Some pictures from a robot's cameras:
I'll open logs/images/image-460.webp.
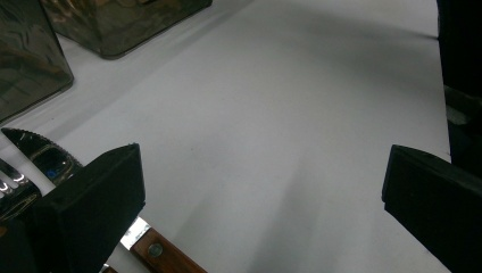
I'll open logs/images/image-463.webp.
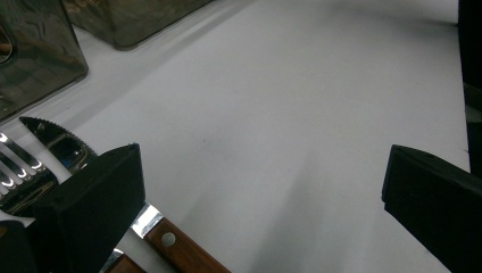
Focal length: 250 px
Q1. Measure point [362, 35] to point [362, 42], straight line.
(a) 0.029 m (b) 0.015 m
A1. b

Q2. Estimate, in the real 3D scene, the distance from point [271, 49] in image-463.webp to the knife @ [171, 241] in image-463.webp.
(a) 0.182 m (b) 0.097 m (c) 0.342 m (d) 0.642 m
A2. a

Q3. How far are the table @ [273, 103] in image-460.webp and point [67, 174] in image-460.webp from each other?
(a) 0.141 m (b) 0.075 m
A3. a

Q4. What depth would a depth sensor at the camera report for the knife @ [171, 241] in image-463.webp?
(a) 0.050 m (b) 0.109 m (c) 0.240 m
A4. b

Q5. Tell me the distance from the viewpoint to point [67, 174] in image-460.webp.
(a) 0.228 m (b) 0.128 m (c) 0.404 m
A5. b

